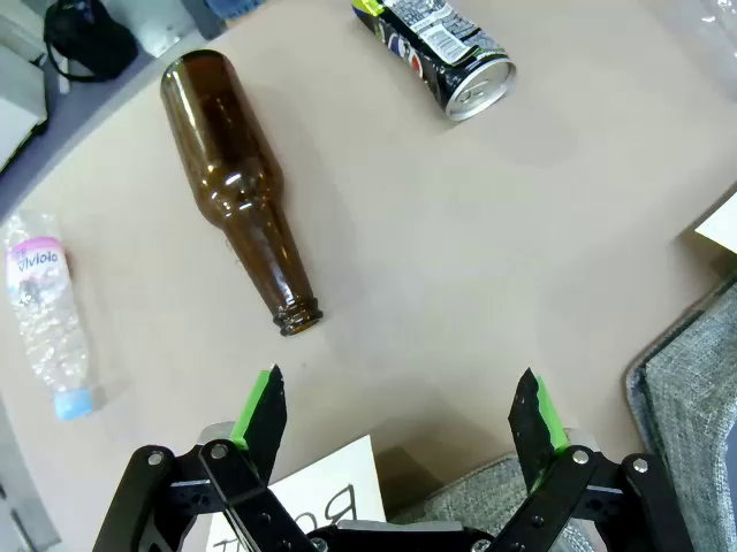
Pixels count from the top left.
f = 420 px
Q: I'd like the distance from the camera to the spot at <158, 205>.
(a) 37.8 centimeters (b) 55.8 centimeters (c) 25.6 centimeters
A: c
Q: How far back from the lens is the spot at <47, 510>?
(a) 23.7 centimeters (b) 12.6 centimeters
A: a
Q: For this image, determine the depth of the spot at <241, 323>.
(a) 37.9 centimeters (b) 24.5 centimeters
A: b
